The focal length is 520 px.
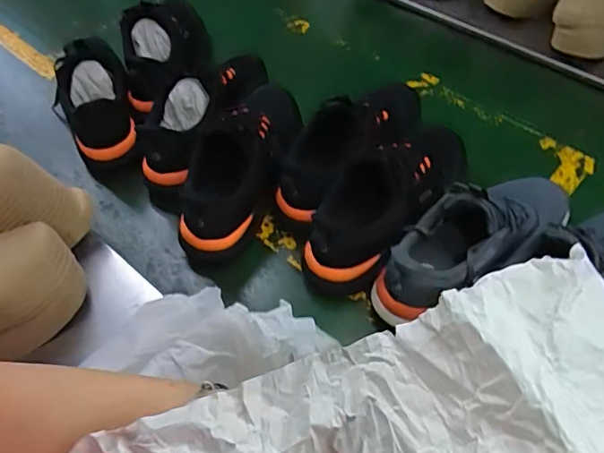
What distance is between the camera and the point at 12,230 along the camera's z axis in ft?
1.982

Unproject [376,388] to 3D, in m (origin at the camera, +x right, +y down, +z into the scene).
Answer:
(0.036, 0.078, 0.248)

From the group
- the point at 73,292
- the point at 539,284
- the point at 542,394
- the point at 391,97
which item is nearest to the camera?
the point at 542,394

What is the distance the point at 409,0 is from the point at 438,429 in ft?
3.253

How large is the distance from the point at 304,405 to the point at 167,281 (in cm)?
48.8

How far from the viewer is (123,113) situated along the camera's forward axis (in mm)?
839

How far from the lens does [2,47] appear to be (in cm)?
112.1

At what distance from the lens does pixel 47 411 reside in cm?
26.8

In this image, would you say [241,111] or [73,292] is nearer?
[73,292]

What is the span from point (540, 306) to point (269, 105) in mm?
592

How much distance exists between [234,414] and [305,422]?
3.5 cm

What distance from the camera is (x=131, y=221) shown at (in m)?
0.777

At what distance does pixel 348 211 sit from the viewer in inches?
24.18

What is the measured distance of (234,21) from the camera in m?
1.307

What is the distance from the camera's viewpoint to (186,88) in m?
0.750

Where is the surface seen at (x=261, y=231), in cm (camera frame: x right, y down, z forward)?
(-5.8, 0.7, 74.1)

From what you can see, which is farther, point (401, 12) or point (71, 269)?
point (401, 12)

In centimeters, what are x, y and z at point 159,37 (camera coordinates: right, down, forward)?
(-24.3, -32.5, 88.5)

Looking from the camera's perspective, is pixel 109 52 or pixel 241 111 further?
pixel 109 52

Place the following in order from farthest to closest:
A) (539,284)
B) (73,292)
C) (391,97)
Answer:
1. (391,97)
2. (73,292)
3. (539,284)

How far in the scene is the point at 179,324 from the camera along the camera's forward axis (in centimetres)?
53.0

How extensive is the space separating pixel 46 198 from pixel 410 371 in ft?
1.769

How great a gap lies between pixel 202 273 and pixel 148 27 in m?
0.446
